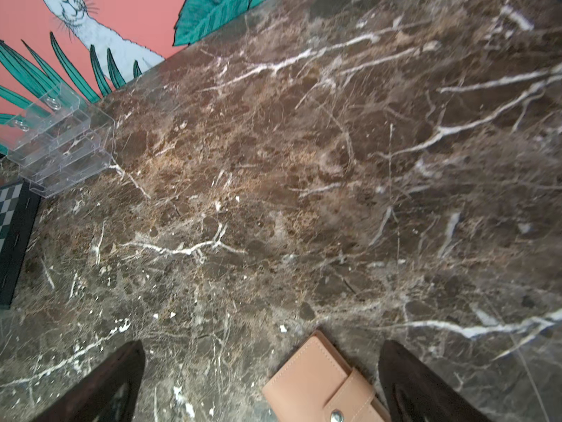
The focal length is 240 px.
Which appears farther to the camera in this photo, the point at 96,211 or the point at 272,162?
the point at 96,211

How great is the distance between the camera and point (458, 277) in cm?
21.5

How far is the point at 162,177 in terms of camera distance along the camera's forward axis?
0.37m

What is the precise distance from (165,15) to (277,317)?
0.53 meters

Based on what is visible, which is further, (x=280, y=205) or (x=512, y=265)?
(x=280, y=205)

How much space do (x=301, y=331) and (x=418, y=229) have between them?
14.7 cm

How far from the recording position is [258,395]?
0.23 metres

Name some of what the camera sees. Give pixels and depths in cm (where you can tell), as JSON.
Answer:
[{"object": "clear acrylic tiered rack", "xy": [64, 146]}, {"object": "card holder", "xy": [319, 383], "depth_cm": 20.8}]

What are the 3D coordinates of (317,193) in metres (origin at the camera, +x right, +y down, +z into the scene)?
(0.040, -0.018, 0.277)

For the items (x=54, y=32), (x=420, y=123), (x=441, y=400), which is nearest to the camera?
(x=441, y=400)

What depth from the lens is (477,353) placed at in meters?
0.20

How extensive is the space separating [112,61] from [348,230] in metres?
0.58

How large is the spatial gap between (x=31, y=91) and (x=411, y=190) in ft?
2.58

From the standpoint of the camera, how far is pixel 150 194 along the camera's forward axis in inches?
14.42

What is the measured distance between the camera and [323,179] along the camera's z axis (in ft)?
0.92

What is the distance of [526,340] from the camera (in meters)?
0.19

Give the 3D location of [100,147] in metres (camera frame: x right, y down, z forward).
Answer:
(-0.344, -0.113, 0.421)

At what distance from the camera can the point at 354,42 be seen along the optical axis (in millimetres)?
323
